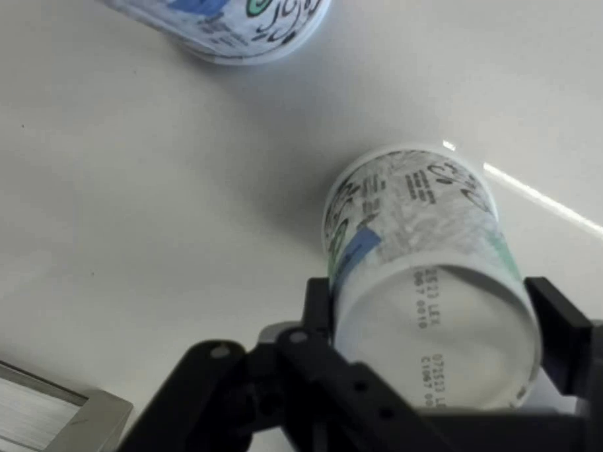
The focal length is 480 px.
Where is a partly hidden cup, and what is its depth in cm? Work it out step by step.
Position in the image: (434, 319)
Edges: (331, 290), (516, 269)
Size in the image = √((516 - 331)² + (290 - 269)²) = 186 px
True size ≈ 5.6 cm
Distance = focal length × true size / size in the image = 480 × 5.6 / 186 = 14.5 cm
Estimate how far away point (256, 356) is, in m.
0.120
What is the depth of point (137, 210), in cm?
26.2
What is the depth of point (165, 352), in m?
0.292
